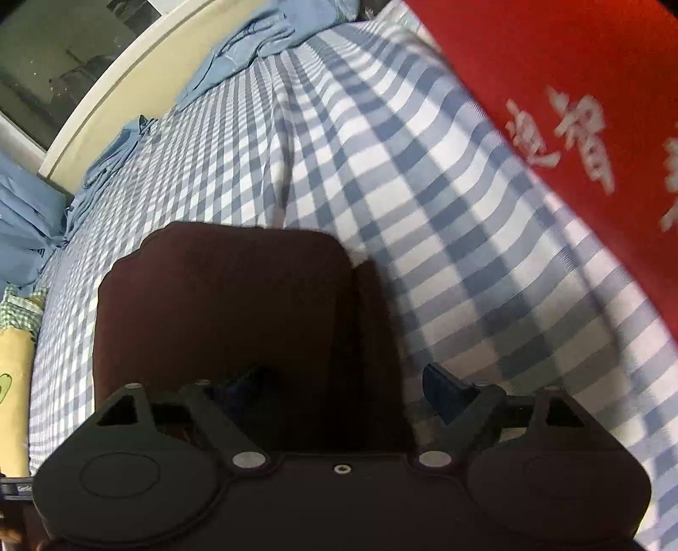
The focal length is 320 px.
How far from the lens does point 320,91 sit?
356 mm

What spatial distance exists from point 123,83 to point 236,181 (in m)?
0.93

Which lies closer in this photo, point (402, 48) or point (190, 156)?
point (402, 48)

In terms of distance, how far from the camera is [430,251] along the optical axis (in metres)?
0.19

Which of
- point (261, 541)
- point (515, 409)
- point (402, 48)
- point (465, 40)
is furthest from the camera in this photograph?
point (402, 48)

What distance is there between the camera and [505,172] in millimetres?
160

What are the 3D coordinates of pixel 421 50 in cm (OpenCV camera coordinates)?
(8.2, -25.3, 25.5)

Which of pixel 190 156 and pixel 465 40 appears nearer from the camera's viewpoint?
pixel 465 40

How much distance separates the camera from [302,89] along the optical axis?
0.39m

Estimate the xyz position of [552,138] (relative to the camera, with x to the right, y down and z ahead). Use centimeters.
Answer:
(10.4, -7.6, 11.8)

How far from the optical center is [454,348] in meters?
0.17

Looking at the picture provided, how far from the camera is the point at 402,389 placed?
16.5 centimetres

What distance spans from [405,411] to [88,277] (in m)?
0.71

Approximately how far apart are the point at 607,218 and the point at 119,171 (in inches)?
47.31

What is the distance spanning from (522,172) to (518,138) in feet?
0.08

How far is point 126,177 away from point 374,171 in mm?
832

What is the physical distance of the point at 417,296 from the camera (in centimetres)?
18.8

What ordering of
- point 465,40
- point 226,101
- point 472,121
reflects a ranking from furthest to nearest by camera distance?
1. point 226,101
2. point 472,121
3. point 465,40

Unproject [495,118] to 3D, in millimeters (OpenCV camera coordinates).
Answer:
(102, -117, 173)

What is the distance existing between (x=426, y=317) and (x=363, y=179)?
0.428 feet

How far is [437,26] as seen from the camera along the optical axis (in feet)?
0.50

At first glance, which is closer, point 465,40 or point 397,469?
point 397,469

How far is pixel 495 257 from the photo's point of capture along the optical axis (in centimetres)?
16.6
